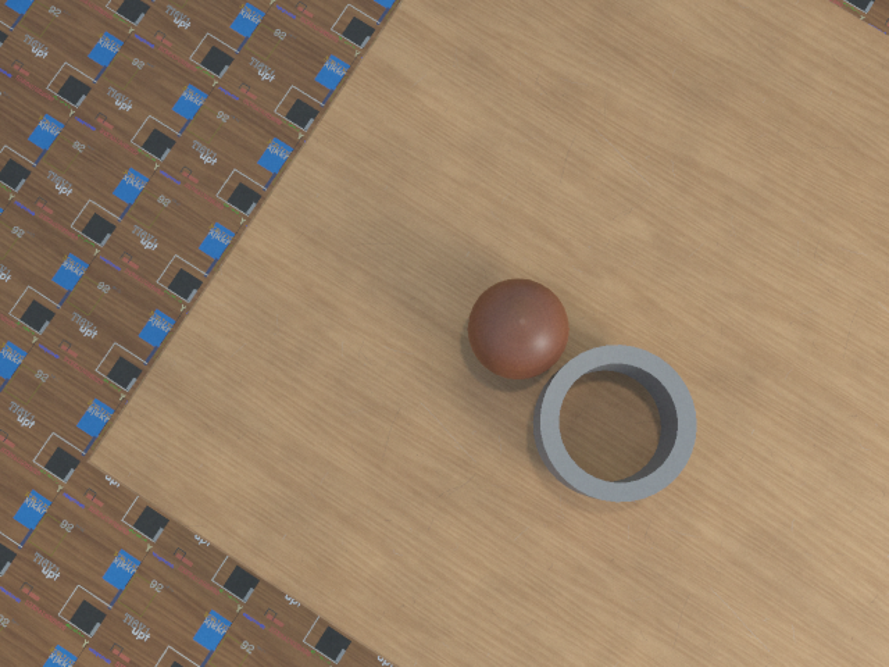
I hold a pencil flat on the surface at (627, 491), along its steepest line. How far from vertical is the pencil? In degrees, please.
90°.
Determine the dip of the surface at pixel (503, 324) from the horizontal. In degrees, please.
21°.
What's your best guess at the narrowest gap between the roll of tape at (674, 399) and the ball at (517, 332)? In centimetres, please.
0.5 centimeters.
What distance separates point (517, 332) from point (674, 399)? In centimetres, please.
11.1 centimeters.
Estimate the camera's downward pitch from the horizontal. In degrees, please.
82°.
